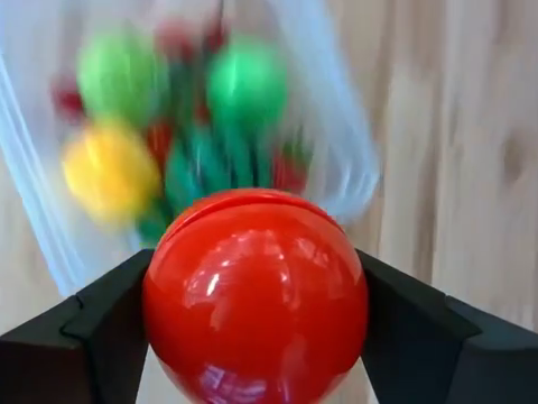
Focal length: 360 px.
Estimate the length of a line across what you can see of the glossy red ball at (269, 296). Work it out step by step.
Actual size ≈ 5.0 cm
Opposite edges: (144, 296), (368, 296)
Size in the image = 368 − 144 = 224 px
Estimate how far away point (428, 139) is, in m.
0.269
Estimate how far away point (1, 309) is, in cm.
21.7
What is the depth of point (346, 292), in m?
0.076
